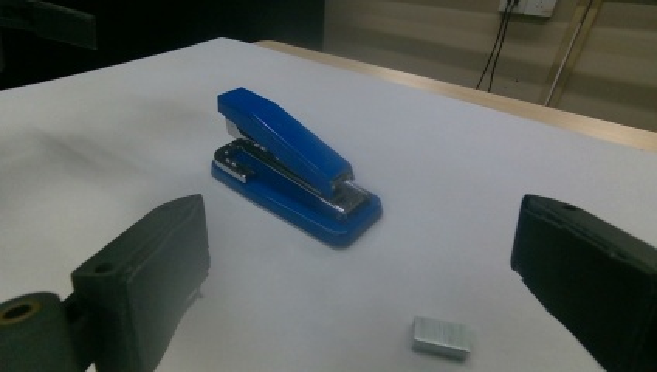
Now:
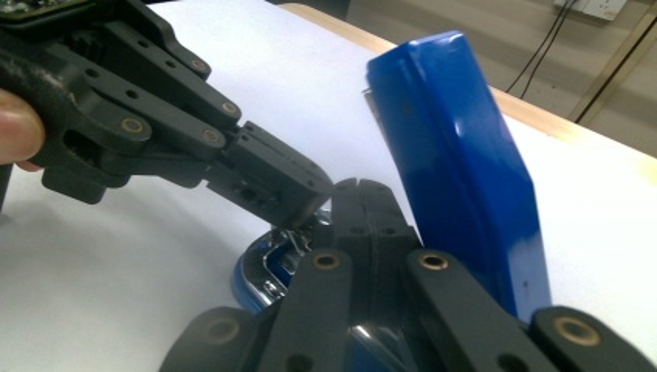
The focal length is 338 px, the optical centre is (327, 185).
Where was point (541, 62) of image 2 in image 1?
[497, 61]
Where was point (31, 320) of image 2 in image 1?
[116, 194]
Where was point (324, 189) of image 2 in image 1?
moved
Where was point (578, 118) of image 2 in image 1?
[548, 102]
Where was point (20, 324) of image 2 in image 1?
[112, 195]
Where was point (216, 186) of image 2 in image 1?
moved
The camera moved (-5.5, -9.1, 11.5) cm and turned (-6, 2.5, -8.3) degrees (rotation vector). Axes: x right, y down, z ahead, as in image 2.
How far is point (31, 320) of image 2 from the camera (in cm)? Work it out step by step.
Match in image 1: (116, 194)
Lens distortion: small
Corrected for the turn = (116, 194) rotated by (6, -2.5, 8.3) degrees = (97, 126)
Disparity in y = 126 - 320 = -194 px
Pixels from centre = 126 - 185 = -59 px
Depth = (focal length · move down - pixels from centre · move ahead) / disparity = (338 · (-9.1) - (-59) · 11.5) / (-194) = (-3075.8 - (-678.5)) / (-194) = -2397.3 / (-194) = 12.4 cm
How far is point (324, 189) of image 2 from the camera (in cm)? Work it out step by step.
Match in image 1: it moved, so can't triangulate
Depth by eye ≈ 11.4 cm
